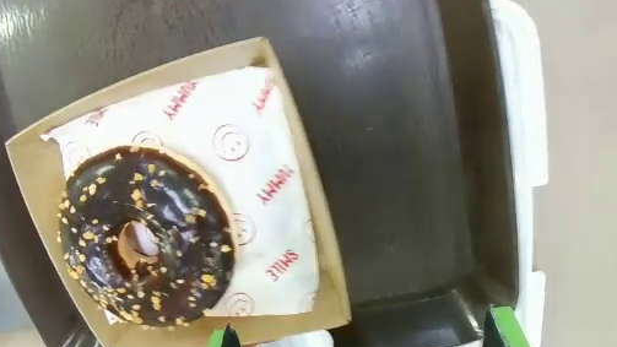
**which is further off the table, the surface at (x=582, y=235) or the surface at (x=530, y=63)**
surface at (x=530, y=63)

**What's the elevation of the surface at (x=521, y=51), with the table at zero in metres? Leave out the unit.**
0.022

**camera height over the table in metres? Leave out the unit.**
0.415

